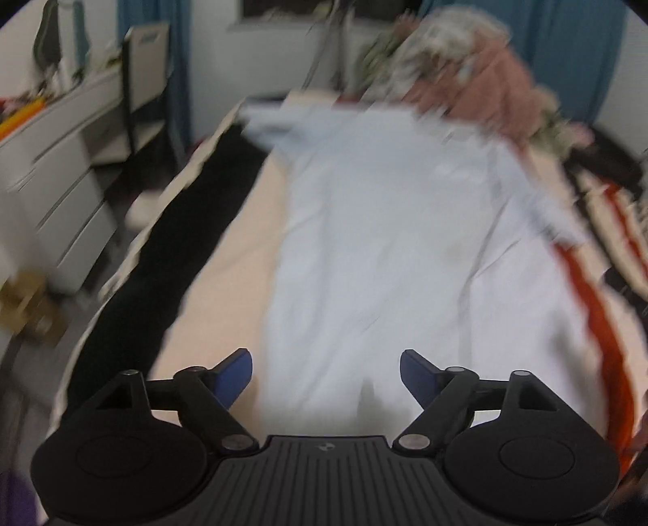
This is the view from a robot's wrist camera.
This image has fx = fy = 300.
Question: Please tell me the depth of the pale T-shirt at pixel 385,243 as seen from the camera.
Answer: 36.8cm, roughly.

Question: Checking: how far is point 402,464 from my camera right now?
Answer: The depth is 5.3cm.

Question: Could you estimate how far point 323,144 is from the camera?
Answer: Looks like 49.9cm.

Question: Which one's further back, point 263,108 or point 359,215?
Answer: It would be point 263,108.

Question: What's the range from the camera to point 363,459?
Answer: Roughly 5.5cm from the viewpoint.

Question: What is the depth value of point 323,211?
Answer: Roughly 39.6cm.

